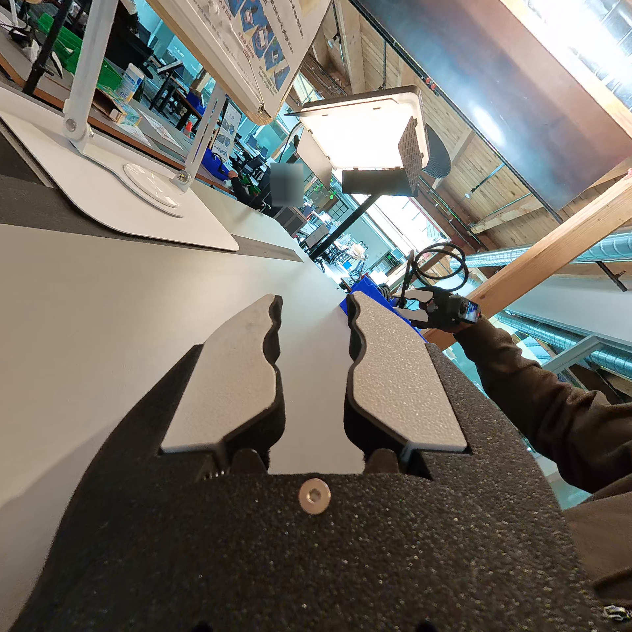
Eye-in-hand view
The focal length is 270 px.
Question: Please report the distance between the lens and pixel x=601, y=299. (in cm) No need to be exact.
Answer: 297

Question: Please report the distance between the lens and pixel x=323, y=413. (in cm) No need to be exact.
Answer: 28

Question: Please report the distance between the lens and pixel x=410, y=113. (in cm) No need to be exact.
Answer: 51

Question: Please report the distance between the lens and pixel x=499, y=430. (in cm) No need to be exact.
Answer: 7

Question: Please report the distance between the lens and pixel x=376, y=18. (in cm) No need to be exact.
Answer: 184

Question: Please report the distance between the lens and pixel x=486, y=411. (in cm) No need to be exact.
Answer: 7

